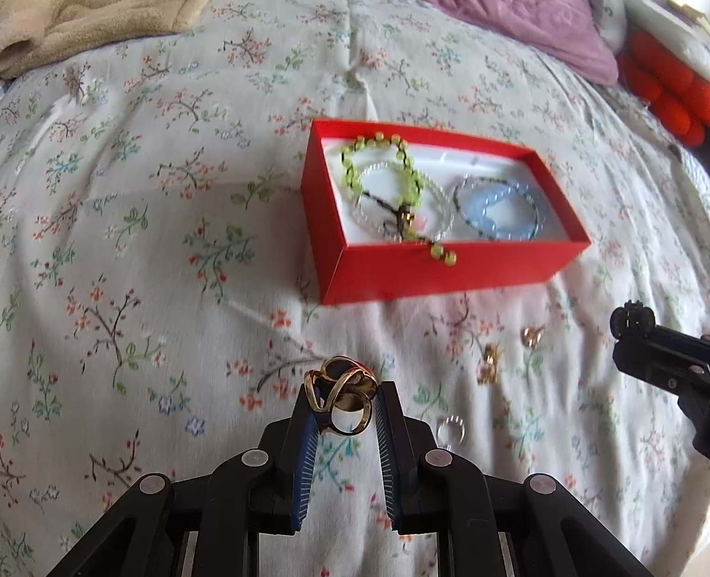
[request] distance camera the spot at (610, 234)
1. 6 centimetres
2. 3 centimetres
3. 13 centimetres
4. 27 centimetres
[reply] 4. 27 centimetres
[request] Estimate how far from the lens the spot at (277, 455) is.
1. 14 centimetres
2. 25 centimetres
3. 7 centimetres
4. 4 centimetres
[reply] 3. 7 centimetres
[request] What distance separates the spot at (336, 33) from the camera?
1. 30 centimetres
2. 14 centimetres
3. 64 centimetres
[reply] 1. 30 centimetres
